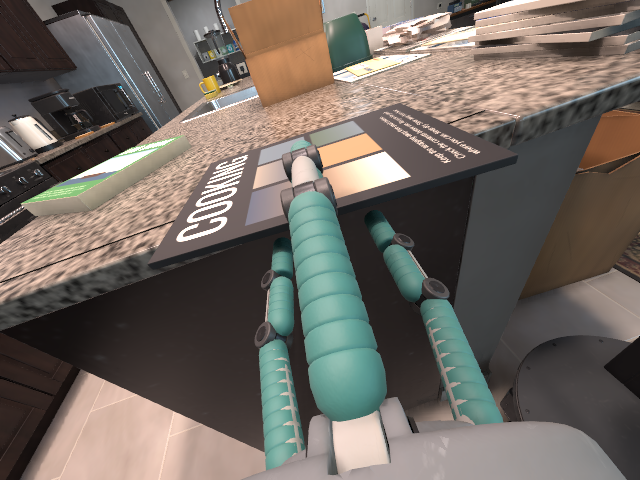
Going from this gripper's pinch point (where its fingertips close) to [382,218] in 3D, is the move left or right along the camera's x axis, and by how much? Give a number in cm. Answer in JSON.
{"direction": "right", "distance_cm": 4.6}

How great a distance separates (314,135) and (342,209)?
180 millimetres

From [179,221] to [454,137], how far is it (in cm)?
25.0

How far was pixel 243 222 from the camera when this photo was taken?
18.4 cm

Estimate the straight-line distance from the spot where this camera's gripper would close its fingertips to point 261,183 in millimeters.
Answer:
90

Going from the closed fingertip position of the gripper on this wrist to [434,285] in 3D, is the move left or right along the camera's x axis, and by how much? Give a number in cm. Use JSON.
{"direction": "right", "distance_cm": 6.0}

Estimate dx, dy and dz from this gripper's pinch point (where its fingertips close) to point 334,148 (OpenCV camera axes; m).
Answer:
(0.014, -0.080, 0.077)

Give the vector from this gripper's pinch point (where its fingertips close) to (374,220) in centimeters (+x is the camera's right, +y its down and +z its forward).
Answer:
(4.0, 0.2, 0.5)

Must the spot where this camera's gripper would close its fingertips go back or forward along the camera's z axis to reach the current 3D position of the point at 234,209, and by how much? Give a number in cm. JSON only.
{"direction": "forward", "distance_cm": 2.9}

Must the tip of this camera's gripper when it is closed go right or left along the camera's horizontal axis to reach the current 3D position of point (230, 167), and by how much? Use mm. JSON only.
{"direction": "left", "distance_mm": 113}

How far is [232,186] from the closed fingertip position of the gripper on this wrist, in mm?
122

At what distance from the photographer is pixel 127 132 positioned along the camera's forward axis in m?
2.322

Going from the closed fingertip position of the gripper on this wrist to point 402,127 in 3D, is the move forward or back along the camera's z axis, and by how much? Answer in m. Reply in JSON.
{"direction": "forward", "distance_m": 0.071}

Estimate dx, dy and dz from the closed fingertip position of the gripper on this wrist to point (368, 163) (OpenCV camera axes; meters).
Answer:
(0.040, -0.049, 0.029)

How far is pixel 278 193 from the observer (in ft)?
0.675

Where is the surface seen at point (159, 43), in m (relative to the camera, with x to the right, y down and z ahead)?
(-2.618, -3.205, 3.885)

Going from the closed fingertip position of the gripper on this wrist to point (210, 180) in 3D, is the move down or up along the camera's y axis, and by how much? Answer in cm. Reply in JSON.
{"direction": "up", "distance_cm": 5.2}

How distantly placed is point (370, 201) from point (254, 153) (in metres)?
0.211

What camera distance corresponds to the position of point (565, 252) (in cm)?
81.9

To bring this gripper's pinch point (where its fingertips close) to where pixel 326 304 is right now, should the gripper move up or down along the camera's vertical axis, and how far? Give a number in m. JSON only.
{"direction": "down", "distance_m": 0.031}
